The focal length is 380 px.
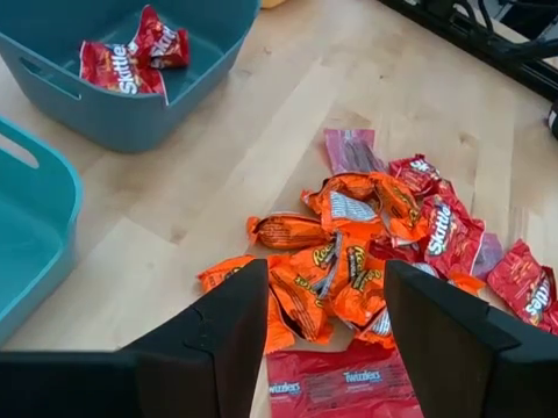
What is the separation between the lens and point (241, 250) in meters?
0.302

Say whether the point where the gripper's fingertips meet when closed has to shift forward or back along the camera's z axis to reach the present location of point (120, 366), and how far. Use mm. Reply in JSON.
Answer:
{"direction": "back", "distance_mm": 74}

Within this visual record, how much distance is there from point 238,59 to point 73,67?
0.166m

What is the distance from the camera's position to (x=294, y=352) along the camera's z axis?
0.881 feet

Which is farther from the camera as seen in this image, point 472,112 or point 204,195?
point 472,112

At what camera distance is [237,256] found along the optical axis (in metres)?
0.298

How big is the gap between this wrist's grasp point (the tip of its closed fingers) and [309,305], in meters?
0.161

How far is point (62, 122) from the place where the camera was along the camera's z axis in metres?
0.308

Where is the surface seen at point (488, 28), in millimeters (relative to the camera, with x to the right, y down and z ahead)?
(341, -294, 597)

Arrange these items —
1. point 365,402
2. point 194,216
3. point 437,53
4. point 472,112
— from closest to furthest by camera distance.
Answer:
point 365,402, point 194,216, point 472,112, point 437,53

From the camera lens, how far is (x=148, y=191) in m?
0.307

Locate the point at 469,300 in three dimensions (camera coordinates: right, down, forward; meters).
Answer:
(0.040, 0.019, 0.077)

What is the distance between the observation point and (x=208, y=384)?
5.9cm

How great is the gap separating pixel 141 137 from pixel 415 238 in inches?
9.50

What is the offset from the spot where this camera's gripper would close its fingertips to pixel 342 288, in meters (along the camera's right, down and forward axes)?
(0.033, 0.039, 0.169)

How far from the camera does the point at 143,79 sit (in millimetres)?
352

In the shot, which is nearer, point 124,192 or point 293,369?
point 293,369

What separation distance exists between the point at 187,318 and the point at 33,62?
0.848ft

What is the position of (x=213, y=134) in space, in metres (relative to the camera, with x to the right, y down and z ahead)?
(-0.061, -0.070, 0.358)

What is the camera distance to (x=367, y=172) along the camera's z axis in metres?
0.382

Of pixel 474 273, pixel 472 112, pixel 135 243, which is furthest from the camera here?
pixel 472 112

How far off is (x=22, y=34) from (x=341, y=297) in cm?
31.6

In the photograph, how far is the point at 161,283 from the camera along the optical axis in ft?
0.887

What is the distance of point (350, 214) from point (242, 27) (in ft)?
0.727

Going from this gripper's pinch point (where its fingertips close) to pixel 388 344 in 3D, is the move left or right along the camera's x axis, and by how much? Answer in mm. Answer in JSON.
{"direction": "right", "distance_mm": 65}

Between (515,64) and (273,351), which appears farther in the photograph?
(515,64)

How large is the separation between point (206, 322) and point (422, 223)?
299mm
